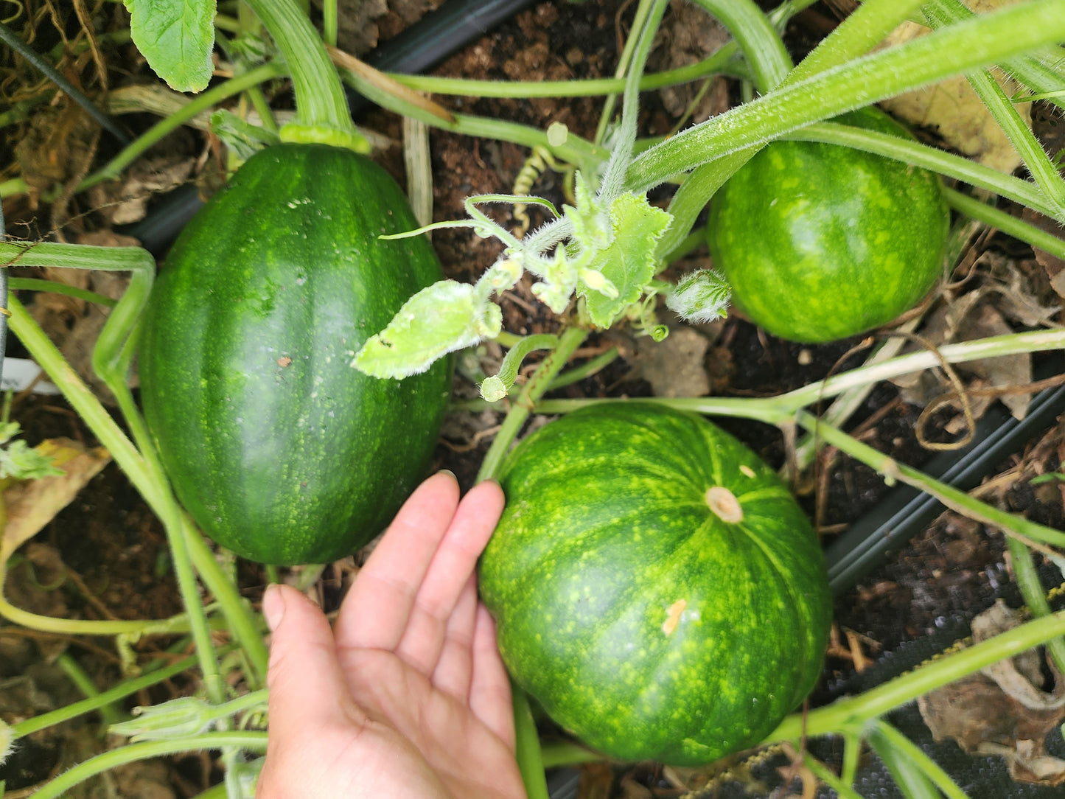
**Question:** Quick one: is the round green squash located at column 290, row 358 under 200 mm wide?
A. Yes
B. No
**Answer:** A.

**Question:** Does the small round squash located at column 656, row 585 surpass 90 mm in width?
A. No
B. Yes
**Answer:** B.

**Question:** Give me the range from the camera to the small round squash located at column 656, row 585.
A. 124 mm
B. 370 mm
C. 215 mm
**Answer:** B.

